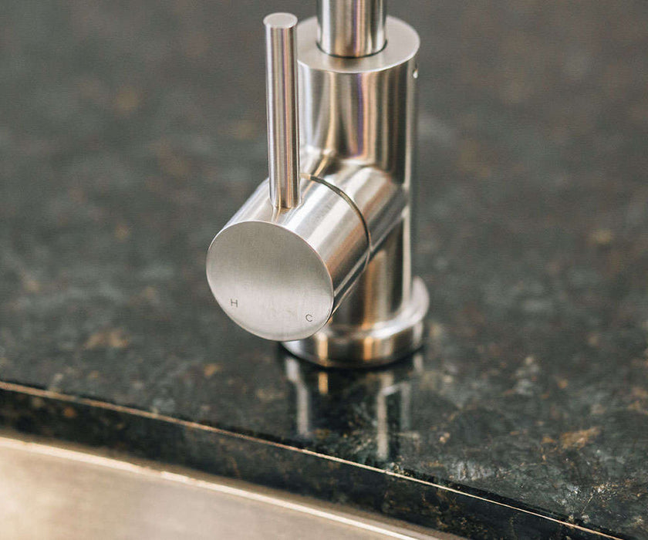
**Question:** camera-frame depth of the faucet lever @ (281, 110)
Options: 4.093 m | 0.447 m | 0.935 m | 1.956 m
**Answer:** 0.447 m

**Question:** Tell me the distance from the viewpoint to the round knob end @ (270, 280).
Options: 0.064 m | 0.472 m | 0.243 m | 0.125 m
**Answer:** 0.472 m

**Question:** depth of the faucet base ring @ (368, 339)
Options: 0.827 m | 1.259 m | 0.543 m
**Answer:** 0.543 m

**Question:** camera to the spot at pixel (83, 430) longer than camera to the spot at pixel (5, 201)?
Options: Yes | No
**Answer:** No

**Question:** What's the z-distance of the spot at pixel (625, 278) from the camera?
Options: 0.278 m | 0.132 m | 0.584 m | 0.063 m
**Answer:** 0.584 m

